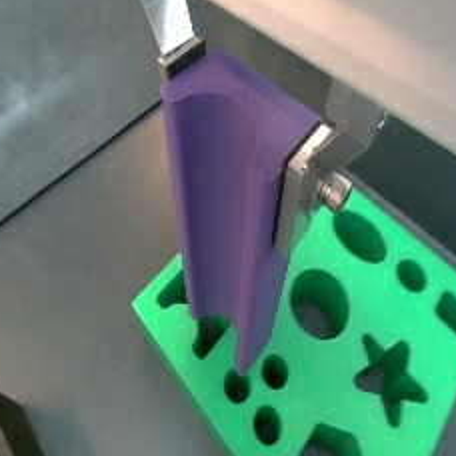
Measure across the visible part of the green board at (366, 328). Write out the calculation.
Real size ≈ 24.5 cm
Edges: (214, 432), (453, 270)
Size in the image = √((453 − 214)² + (432 − 270)²) = 289 px
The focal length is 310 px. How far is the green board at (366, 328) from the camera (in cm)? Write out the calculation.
Depth = focal length × real size / size in the image = 310 × 24.5 / 289 = 26.3 cm
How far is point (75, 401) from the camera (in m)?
0.29
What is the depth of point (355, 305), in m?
0.28
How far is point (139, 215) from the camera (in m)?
0.39
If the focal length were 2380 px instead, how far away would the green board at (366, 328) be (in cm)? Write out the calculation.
Depth = focal length × real size / size in the image = 2380 × 24.5 / 289 = 201.8 cm
